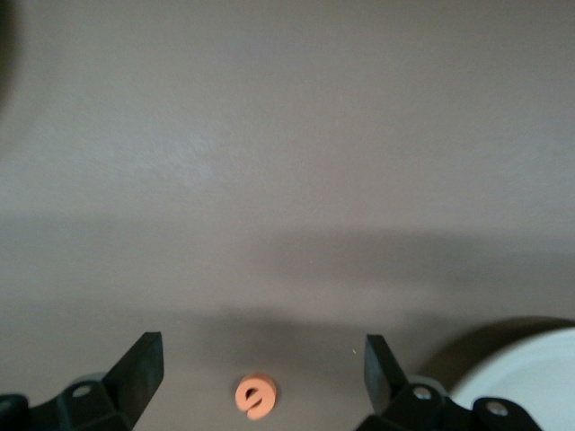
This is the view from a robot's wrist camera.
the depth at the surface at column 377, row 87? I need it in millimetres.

215 mm

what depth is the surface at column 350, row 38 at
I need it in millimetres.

215 mm

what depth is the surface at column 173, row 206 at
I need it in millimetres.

226 mm

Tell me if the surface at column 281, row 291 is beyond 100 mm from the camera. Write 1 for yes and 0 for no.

1

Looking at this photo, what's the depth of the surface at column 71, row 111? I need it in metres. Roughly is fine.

0.23 m

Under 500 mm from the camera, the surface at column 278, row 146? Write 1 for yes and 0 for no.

1

